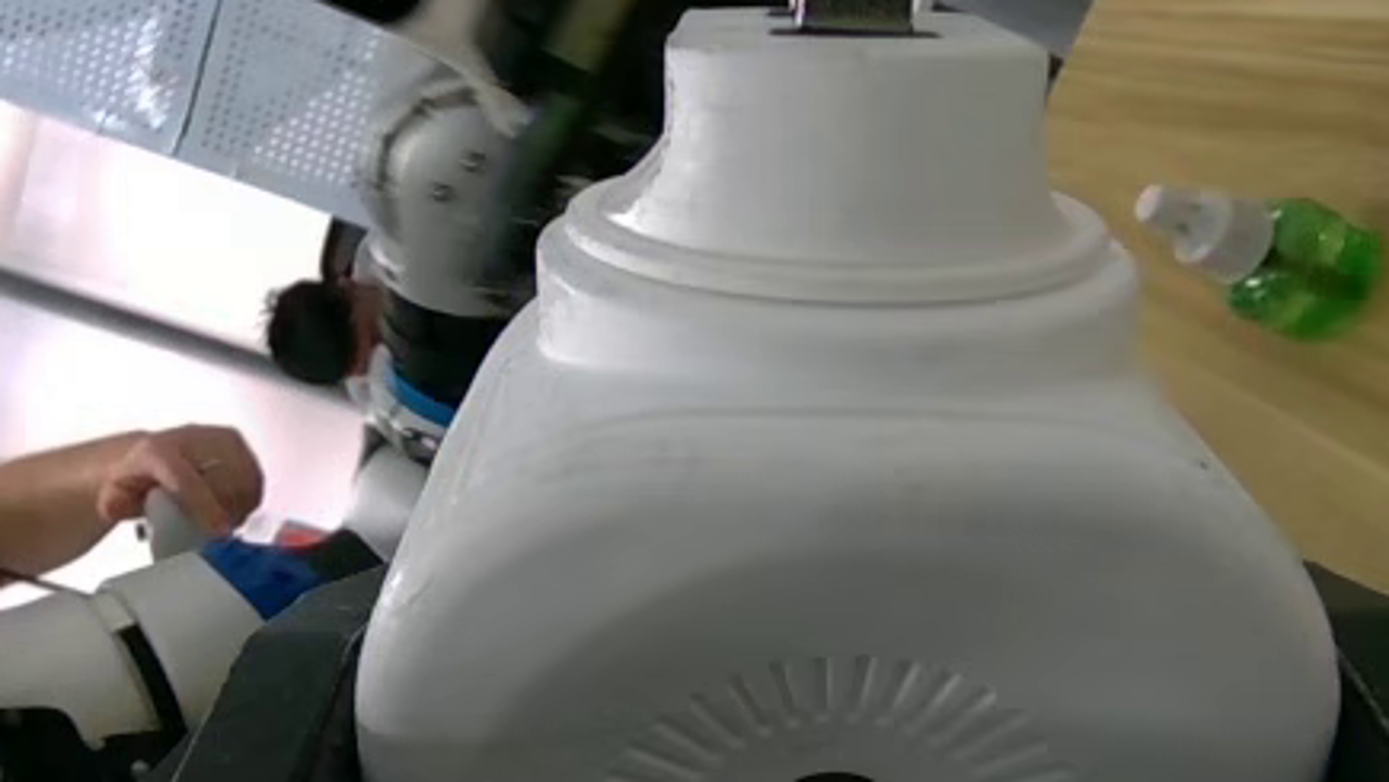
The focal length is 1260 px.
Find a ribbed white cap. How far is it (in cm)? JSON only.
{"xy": [1218, 231], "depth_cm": 39.7}
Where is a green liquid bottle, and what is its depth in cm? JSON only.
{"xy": [1297, 263], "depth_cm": 40.1}
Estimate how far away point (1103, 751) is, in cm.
6.9
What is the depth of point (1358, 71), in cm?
45.6
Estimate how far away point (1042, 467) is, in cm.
6.4
